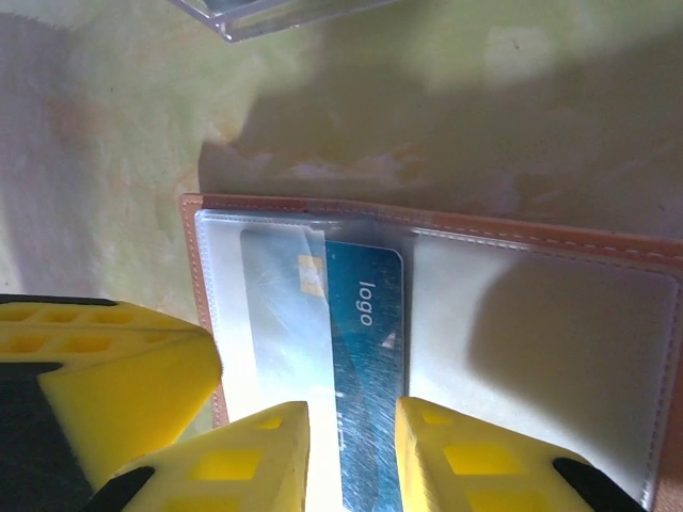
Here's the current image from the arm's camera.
Is the point at 133,33 nearer the camera than the point at 333,171, or is it the reverse?
a: the point at 333,171 b: the point at 133,33
a
whether the point at 56,442 is farther from the viewer than the point at 74,187
a: Yes b: No
b
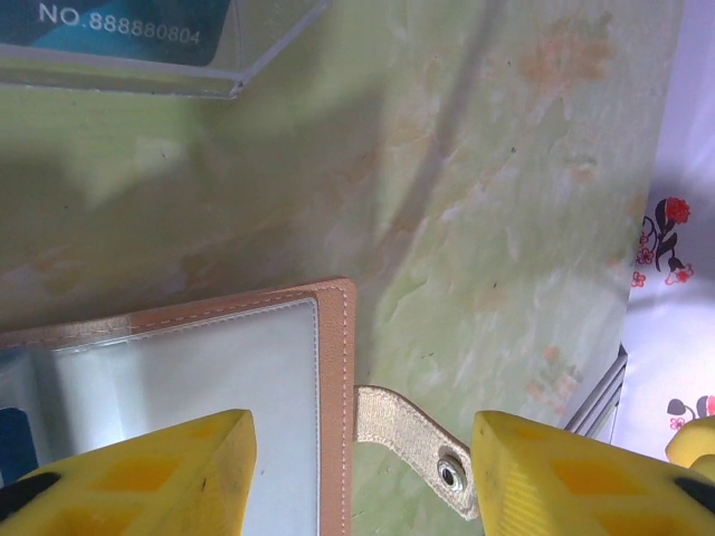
Is the point at 34,310 nearer the camera than the point at 545,149, or is it the reverse?
a: the point at 545,149 b: the point at 34,310
b
whether the point at 608,345 is farther from the viewer than the point at 227,333
a: No b: Yes
b
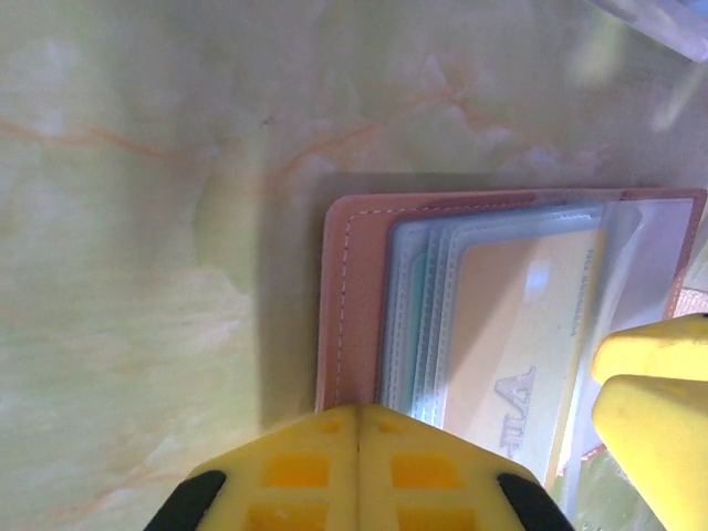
Is the point at 540,450 nearer the camera than the point at 341,131, or is it the reverse?
a: the point at 341,131 b: the point at 540,450
a
